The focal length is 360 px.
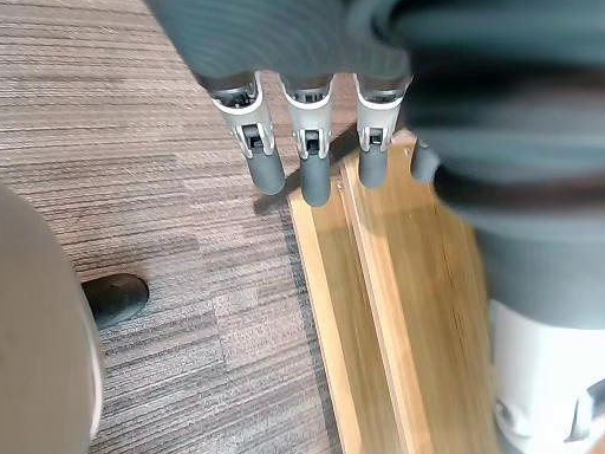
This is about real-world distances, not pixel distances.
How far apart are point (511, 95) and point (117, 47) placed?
2.106 feet

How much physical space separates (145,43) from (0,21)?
17.3 cm

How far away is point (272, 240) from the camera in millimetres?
601

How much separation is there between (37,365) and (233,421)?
0.477m

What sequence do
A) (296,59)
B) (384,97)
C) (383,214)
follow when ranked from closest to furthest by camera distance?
(296,59) < (384,97) < (383,214)

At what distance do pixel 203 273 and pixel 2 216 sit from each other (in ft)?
1.376

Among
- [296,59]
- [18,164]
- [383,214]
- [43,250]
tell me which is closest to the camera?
[296,59]

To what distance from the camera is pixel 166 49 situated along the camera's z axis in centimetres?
58.3

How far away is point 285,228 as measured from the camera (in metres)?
0.613

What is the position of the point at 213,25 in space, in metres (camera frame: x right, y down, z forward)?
(-0.015, -0.035, 0.066)

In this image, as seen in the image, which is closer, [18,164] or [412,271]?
[412,271]

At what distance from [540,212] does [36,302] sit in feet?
0.536

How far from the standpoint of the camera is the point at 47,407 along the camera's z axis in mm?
132

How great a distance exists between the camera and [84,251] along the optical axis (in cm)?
50.4

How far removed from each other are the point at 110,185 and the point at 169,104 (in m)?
0.150

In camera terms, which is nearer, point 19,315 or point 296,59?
point 296,59

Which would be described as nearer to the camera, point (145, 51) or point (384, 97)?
point (384, 97)

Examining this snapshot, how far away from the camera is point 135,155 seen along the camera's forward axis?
0.544 m

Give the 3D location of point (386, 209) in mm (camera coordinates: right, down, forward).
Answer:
(91, -19, 376)

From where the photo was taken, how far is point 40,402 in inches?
5.08

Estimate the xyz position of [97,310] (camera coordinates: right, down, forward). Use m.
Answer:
(-0.250, 0.103, 0.460)

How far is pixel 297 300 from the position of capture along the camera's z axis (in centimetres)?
60.3

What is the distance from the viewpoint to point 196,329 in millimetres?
539
